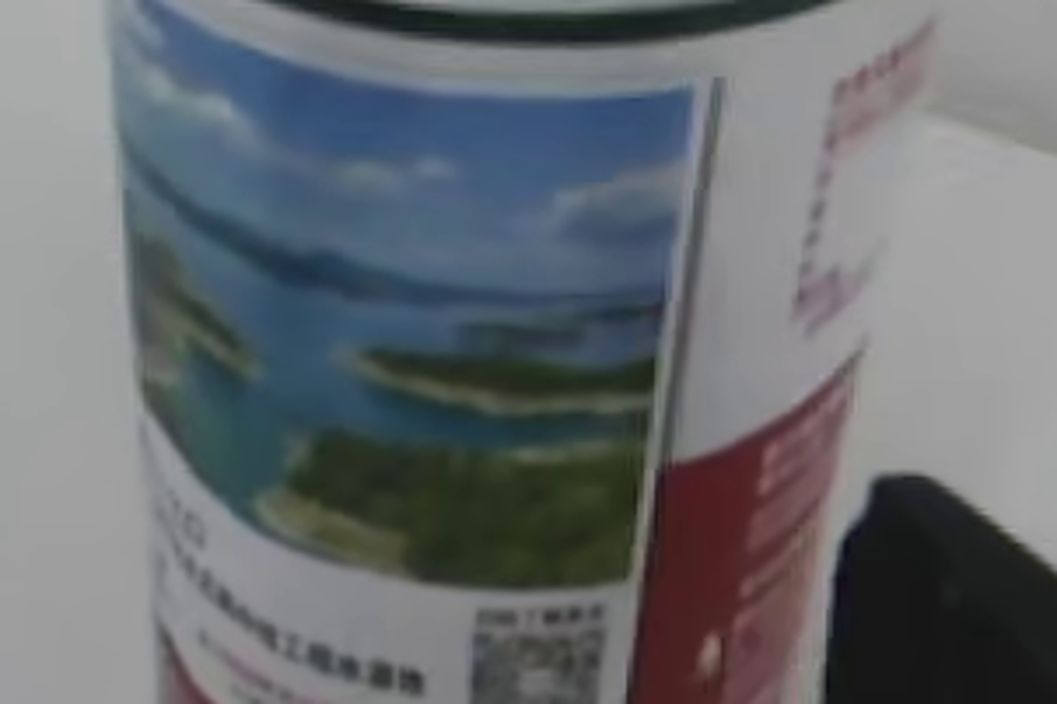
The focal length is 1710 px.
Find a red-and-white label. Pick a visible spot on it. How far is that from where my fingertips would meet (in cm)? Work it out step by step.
Where the fingertips would meet: at (333, 540), depth ≈ 12.1 cm
Red-and-white label: at (502, 313), depth ≈ 11.3 cm
Forward = object depth - fingertip depth = 11.3 - 12.1 = -0.8 cm
Right of the fingertips ≈ 1.1 cm
Down from the fingertips ≈ -1.7 cm
Distance = √(forward² + right² + down²) = √((-0.8)² + 1.1² + (-1.7)²) = 2.2 cm
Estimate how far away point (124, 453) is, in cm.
25.2
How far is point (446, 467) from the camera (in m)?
0.12
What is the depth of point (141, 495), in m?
0.24
